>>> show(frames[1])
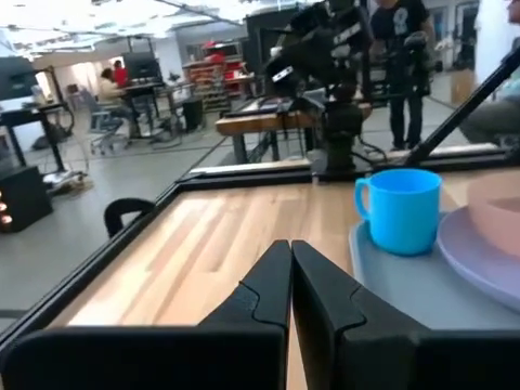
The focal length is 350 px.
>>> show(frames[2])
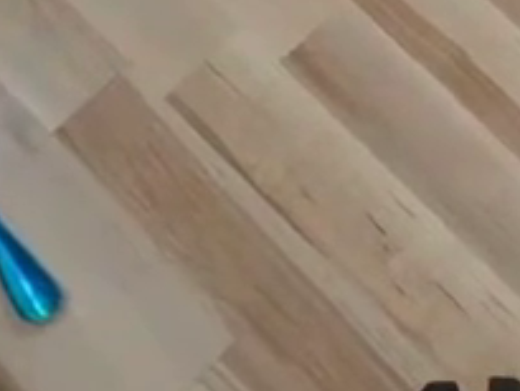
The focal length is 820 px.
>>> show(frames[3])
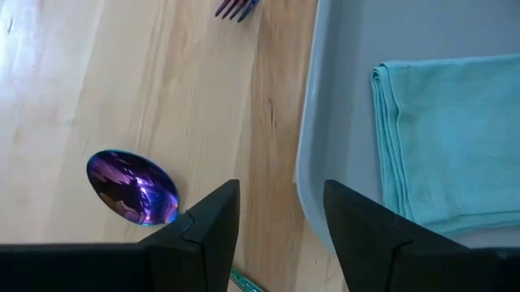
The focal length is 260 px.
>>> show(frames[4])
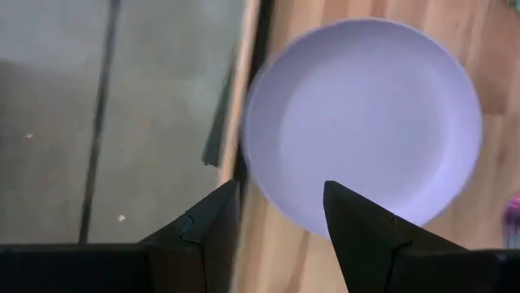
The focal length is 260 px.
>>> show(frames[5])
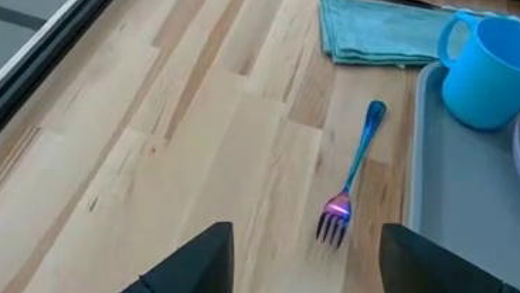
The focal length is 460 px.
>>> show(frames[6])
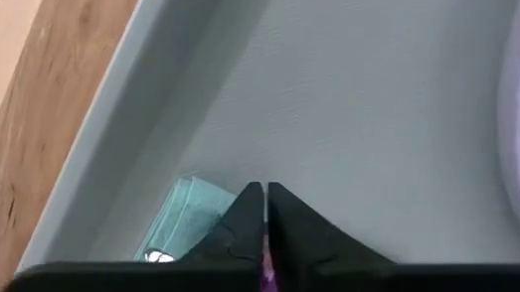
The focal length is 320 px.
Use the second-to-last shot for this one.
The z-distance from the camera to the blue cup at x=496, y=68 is 0.4 meters.
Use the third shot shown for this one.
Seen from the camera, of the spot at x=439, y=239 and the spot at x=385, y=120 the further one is the spot at x=385, y=120.
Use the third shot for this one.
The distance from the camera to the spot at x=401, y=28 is 0.2 meters.
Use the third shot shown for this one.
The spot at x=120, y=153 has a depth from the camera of 0.2 meters.
